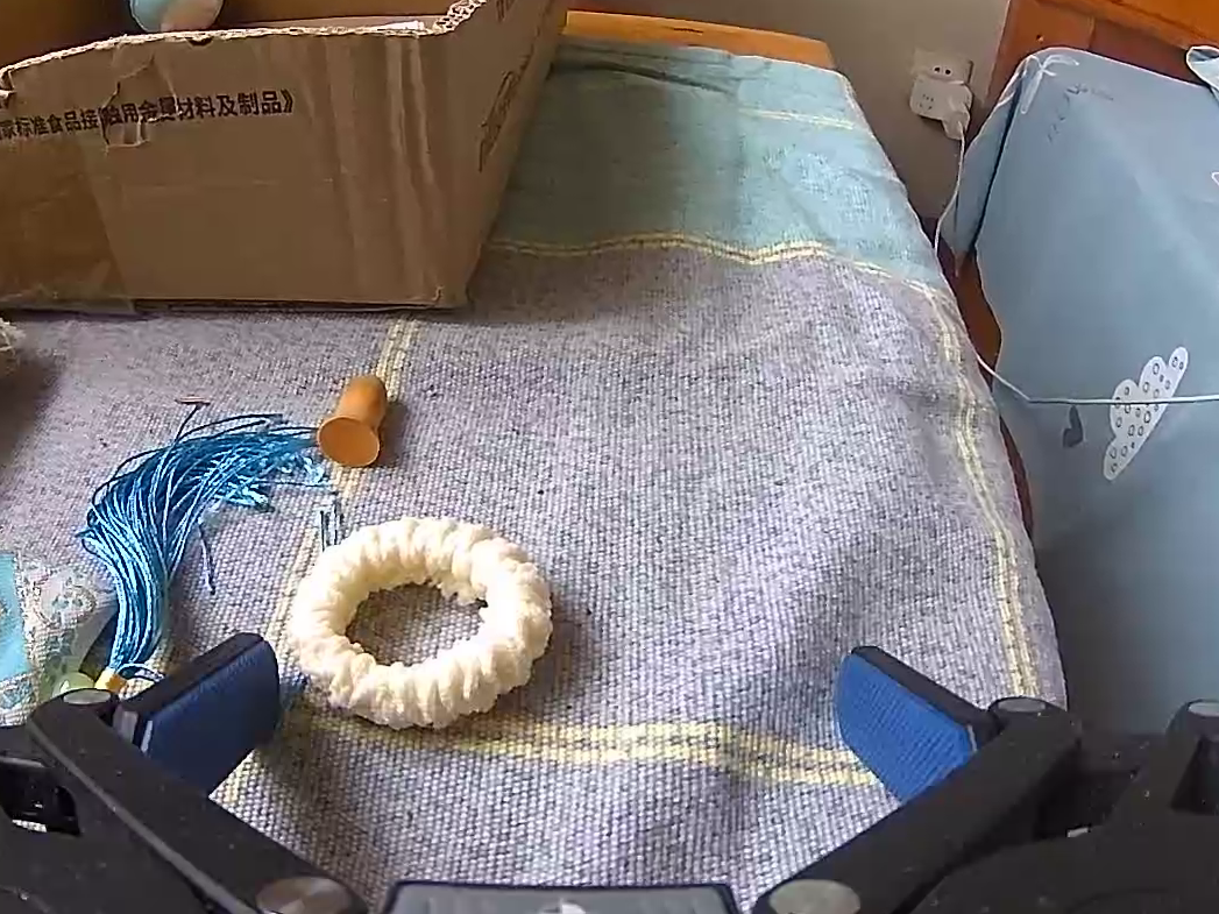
Prompt: Determine the physical width of the fluffy knitted scrunchie. Give it in cm.
Response: Approx. 4.7cm

Prompt: Of the cardboard box and the fluffy knitted scrunchie, which lies nearer to the camera?
Response: The fluffy knitted scrunchie

Prompt: distance from the fluffy knitted scrunchie near column 463, row 561 to the cardboard box near column 321, row 146 in cm?
Response: Approx. 10.1cm

